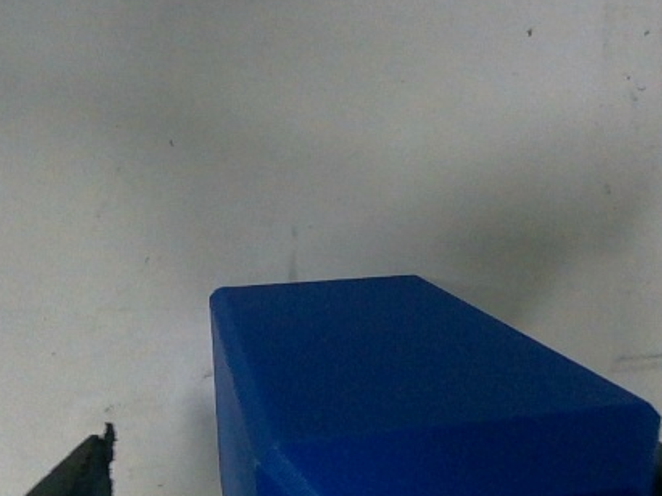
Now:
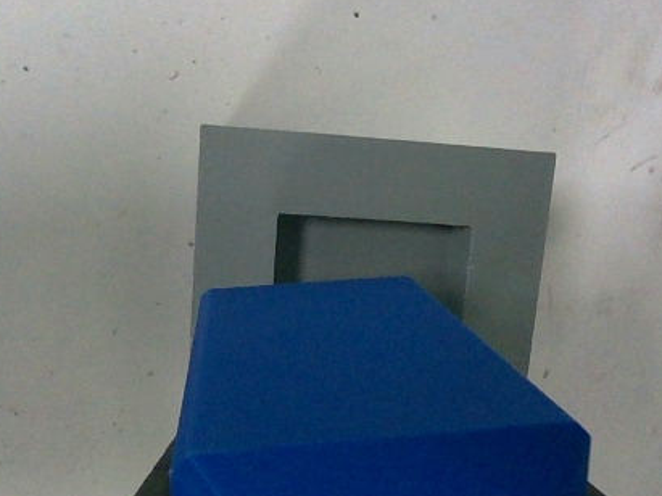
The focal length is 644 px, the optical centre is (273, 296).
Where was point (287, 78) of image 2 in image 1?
out of view
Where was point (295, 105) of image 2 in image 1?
out of view
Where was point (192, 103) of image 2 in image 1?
out of view
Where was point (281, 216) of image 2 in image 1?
out of view
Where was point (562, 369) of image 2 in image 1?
out of view
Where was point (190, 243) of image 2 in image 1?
out of view
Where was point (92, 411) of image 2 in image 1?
out of view
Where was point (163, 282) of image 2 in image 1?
out of view
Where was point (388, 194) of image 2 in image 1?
out of view
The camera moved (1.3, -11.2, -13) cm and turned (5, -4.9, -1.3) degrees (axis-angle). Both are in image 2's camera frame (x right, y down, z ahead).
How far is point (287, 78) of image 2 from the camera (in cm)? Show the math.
In image 1: out of view, so can't triangulate
Depth by eye ≈ 22.5 cm
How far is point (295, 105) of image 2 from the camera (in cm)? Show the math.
In image 1: out of view, so can't triangulate
Depth by eye ≈ 22.6 cm
